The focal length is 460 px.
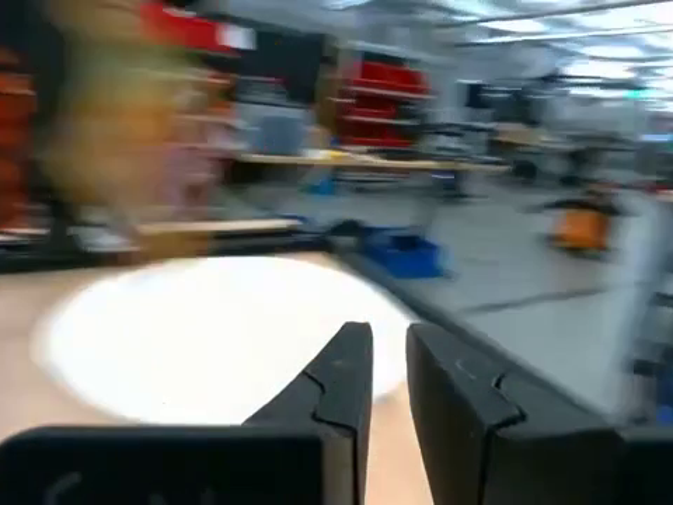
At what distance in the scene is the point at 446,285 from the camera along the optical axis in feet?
9.452

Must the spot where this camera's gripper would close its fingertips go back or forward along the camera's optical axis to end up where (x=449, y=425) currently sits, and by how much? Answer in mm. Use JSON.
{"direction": "back", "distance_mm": 34}

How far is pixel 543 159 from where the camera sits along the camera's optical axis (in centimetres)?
479.9

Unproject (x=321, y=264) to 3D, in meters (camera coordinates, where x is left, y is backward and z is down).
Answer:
(0.021, -0.674, 0.018)

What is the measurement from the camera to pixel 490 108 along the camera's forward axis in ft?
15.846

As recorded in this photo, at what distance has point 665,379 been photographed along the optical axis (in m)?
1.552

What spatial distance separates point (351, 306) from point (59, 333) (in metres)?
0.302

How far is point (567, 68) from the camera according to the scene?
4.664 meters

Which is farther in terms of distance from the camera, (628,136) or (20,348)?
(628,136)

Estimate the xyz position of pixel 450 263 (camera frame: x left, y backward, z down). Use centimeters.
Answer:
(-83.0, -328.6, 7.7)

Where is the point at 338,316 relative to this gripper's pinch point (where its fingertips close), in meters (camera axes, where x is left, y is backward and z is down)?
(0.010, -0.409, 0.054)

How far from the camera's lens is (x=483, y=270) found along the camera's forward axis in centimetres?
321.7

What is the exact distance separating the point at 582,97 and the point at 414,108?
1739mm

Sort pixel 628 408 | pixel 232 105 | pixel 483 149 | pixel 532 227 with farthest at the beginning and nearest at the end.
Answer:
pixel 483 149
pixel 532 227
pixel 232 105
pixel 628 408

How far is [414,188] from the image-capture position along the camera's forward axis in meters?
4.615

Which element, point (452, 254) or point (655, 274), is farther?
point (452, 254)

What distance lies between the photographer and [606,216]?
11.561ft

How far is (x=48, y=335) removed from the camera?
0.427 metres

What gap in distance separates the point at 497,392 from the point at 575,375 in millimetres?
2277

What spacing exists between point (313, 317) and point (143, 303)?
18.8cm

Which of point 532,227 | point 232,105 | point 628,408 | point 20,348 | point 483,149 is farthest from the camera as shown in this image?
point 483,149

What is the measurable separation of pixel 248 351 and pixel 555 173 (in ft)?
16.644

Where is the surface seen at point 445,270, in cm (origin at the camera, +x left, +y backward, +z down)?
(-75.7, -315.1, 12.2)

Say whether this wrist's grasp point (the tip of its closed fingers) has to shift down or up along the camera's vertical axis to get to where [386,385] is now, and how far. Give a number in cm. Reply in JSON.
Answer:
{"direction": "down", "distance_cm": 9.9}

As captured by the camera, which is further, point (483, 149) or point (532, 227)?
point (483, 149)

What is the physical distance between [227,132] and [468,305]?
1.630m

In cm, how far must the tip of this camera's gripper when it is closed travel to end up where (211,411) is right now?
28.3
